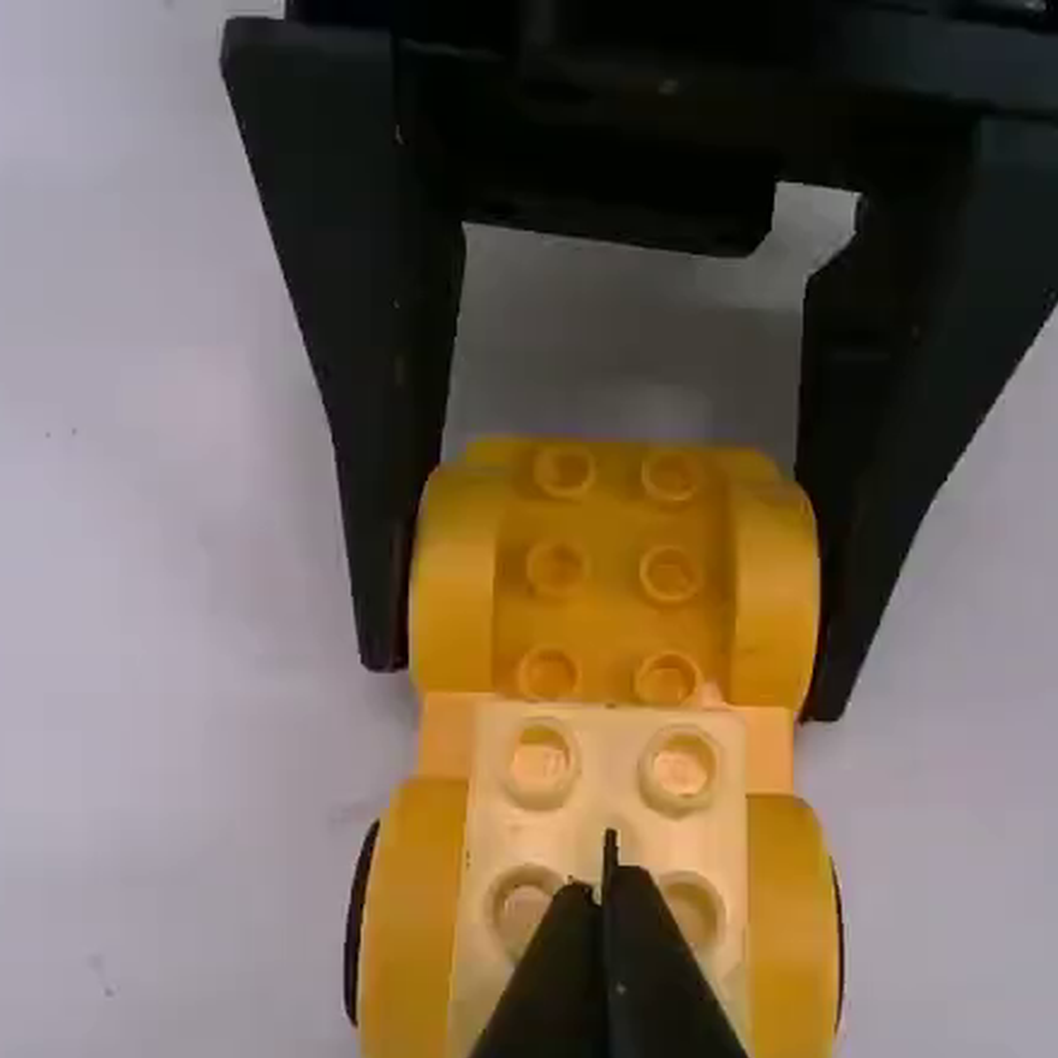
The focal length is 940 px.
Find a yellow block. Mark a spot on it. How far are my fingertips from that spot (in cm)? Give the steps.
Where the fingertips would meet: pixel (607, 926), depth ≈ 9.5 cm
Yellow block: pixel (626, 575), depth ≈ 12.7 cm
Ahead = object depth - fingertip depth = 12.7 - 9.5 = 3.2 cm
Right of the fingertips ≈ 0.3 cm
Down from the fingertips ≈ -3.6 cm
Straight-line distance = √(ahead² + right² + down²) = √(3.2² + 0.3² + (-3.6)²) = 4.8 cm
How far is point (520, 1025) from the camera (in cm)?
6.4
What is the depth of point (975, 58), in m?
0.099
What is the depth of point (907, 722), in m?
0.151
